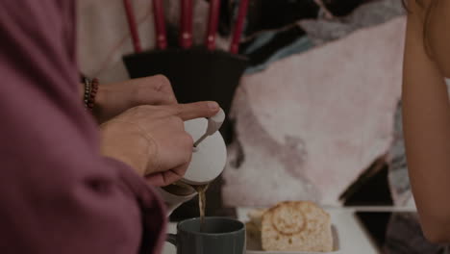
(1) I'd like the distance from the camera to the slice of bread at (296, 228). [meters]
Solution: approximately 1.3 metres
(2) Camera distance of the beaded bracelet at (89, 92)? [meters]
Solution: approximately 1.2 metres
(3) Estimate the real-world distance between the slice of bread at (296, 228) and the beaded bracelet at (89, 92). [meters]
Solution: approximately 0.4 metres
